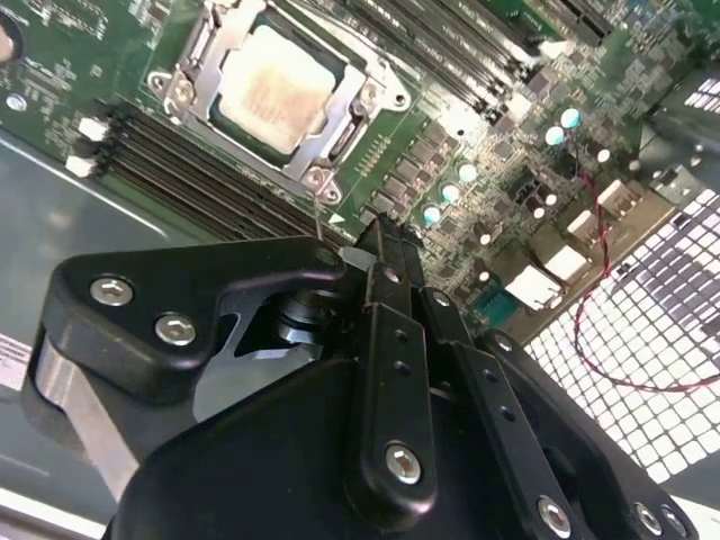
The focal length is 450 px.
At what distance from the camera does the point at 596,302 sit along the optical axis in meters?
0.198

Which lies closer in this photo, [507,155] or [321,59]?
[321,59]

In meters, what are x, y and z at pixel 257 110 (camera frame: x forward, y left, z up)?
(0.197, 0.045, 0.070)

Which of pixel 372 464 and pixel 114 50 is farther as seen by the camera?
pixel 114 50

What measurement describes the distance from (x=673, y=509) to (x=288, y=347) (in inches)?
3.29

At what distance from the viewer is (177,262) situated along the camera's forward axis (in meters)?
0.084

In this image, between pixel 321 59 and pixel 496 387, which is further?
pixel 321 59

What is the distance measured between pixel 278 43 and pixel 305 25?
0.013 m

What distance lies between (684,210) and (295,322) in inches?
6.72

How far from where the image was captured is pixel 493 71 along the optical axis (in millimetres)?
190

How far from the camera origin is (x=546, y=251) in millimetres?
213

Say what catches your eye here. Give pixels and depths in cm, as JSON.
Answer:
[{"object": "cpu cover", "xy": [343, 135], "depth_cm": 20.4}]

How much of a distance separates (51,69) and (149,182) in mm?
62

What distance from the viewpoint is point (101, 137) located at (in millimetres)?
198

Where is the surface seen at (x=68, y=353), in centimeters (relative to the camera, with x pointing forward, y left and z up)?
(6.8, 4.4, -1.3)

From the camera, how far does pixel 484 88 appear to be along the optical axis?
0.636 ft

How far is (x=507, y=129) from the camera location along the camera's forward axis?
18.8cm

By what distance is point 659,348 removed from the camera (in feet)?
0.528
